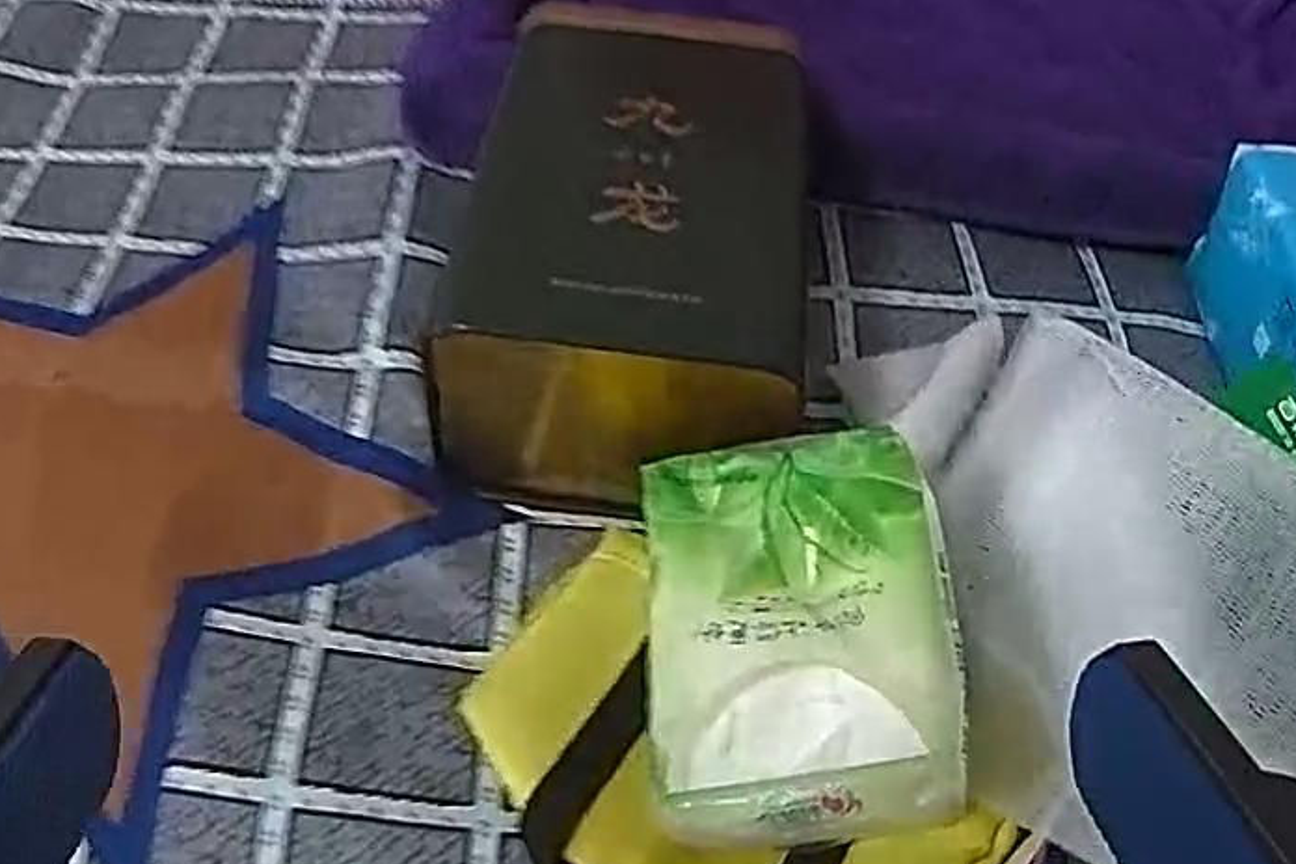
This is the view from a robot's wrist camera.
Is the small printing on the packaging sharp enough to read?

No, it's too blurry

What's the grasp width for the green tissue pack at <794, 632>?

roughly 2.2 inches

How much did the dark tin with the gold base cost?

Can't tell from the photo

Which one is closer to the lens, the green tissue pack at <794, 632> or the dark tin at <626, 241>, in this image?

the green tissue pack

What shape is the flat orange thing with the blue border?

A star

